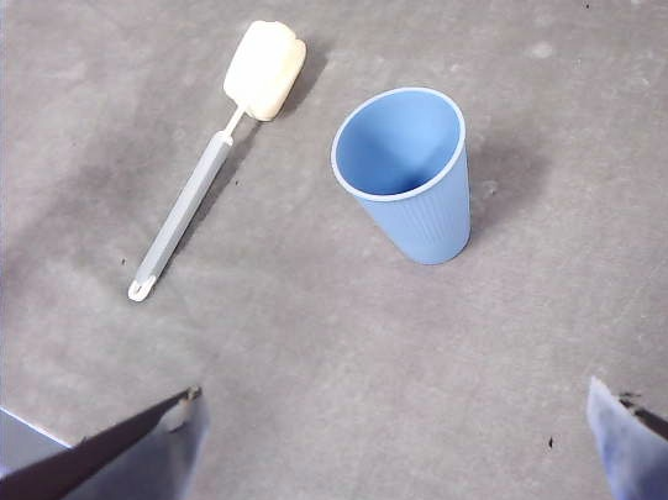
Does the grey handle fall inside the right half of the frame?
no

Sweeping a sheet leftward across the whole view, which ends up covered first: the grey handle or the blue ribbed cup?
the blue ribbed cup

